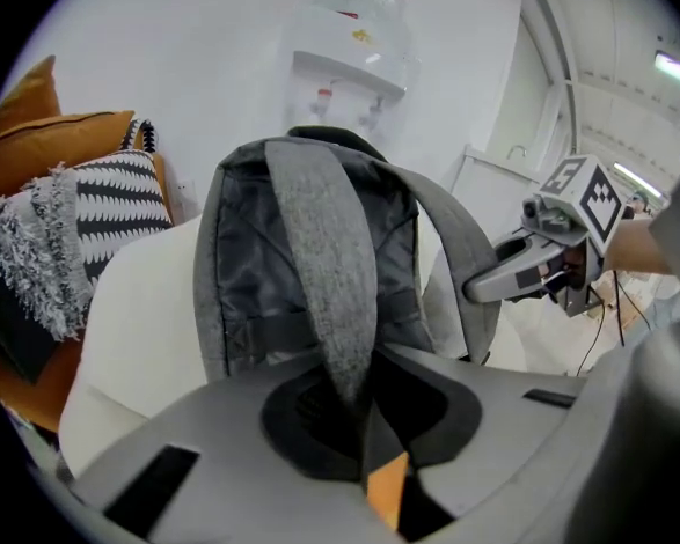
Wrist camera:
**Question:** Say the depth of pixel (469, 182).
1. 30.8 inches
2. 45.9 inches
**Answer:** 1.

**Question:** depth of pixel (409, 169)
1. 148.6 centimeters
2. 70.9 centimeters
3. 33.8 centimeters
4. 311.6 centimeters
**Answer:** 2.

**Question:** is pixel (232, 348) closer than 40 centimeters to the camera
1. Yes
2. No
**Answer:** 1.

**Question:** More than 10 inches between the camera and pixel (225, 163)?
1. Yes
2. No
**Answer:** 2.

